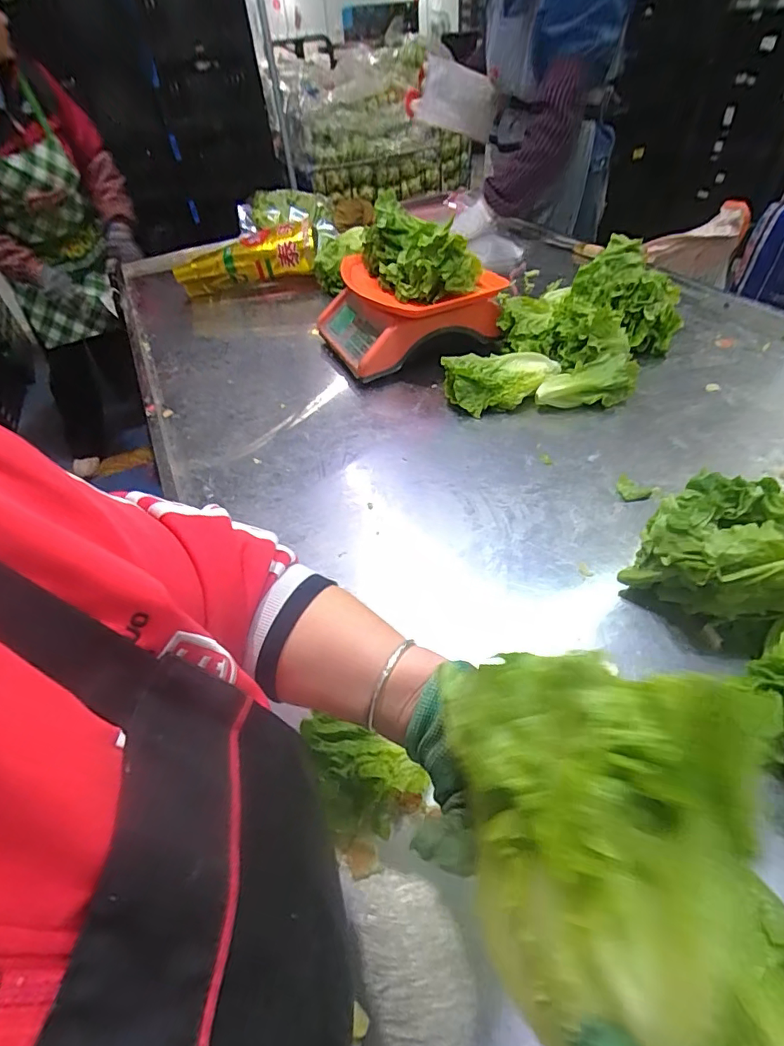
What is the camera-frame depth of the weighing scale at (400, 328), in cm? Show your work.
Edges: (316, 321), (497, 321)
Real size parallel to the image plane ≈ 33.4 cm
Size in the image = 497 - 316 = 181 px
Focal length ≈ 510 px
Distance from the camera = focal length * real size / size in the image = 510 * 33.4 / 181 = 94.1 cm
